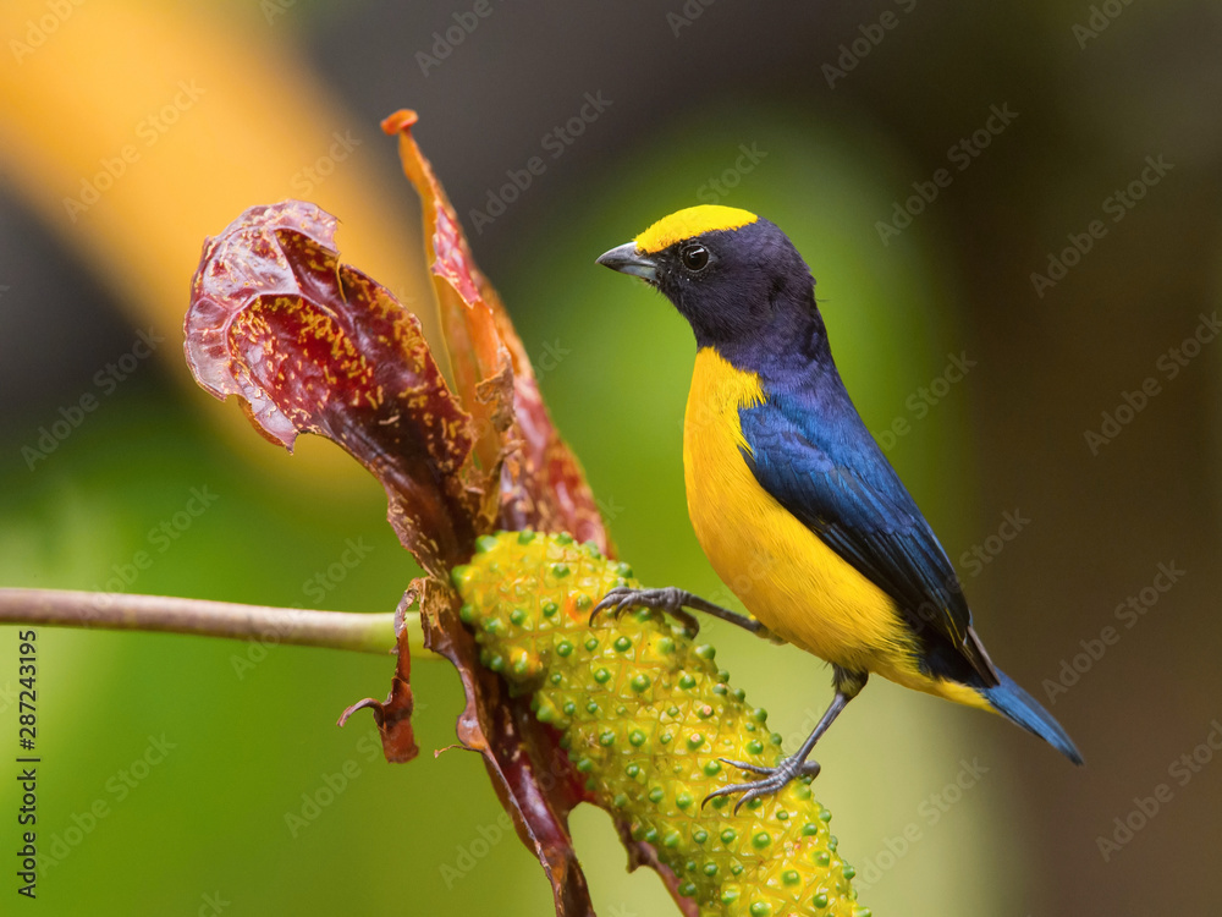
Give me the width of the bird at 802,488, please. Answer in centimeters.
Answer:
5
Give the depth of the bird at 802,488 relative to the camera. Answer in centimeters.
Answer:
24
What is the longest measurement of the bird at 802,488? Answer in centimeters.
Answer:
10
